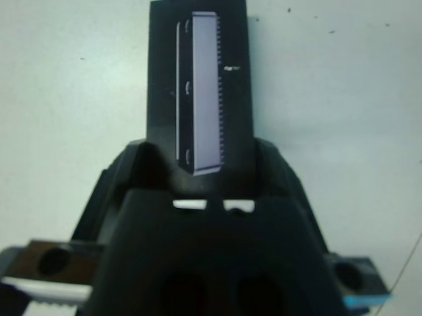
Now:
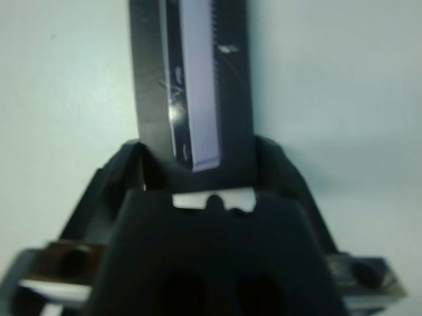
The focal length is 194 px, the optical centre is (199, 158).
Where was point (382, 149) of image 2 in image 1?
[344, 173]
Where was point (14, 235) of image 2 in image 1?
[60, 228]
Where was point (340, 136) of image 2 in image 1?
[313, 163]
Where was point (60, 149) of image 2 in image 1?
[101, 164]
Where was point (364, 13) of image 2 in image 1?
[339, 71]
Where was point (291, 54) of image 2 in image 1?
[281, 102]
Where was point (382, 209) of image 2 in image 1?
[342, 214]
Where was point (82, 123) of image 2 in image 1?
[118, 146]
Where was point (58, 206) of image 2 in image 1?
hidden
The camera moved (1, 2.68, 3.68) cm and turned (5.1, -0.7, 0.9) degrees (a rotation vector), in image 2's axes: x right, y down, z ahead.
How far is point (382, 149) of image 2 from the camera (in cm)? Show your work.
In image 1: (344, 173)
Lens distortion: small
With the camera's turn undone = (344, 173) rotated by (-5.1, 0.7, -0.9) degrees = (350, 188)
Parallax in y = 188 - 149 = 39 px
Pixels from centre = 188 - 158 = 30 px
Depth = (focal length * move down - pixels from centre * move ahead) / parallax = (194 * 2.68 - 30 * 3.68) / 39 = (519.92 - 110.4) / 39 = 409.52 / 39 = 10.5 cm
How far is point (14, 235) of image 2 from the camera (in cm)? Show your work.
In image 1: (60, 228)
Lens distortion: too large to triangulate
Estimated depth ~ 14.2 cm
